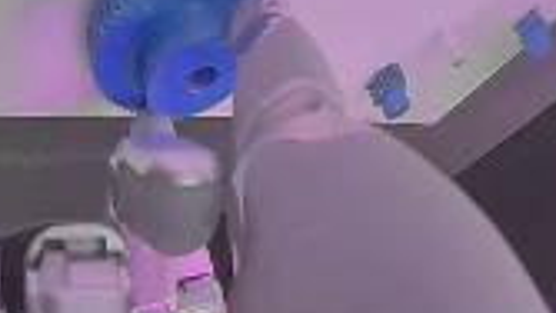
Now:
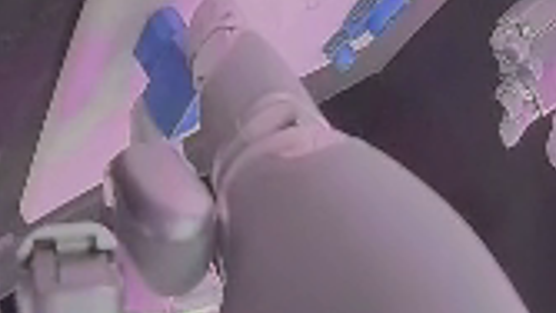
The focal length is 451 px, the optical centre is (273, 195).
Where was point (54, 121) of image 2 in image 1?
out of view
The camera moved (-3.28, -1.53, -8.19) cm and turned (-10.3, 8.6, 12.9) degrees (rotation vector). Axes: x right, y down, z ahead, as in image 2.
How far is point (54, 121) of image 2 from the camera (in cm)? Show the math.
Same point in image 1: out of view, so can't triangulate
Depth ~ 13.3 cm
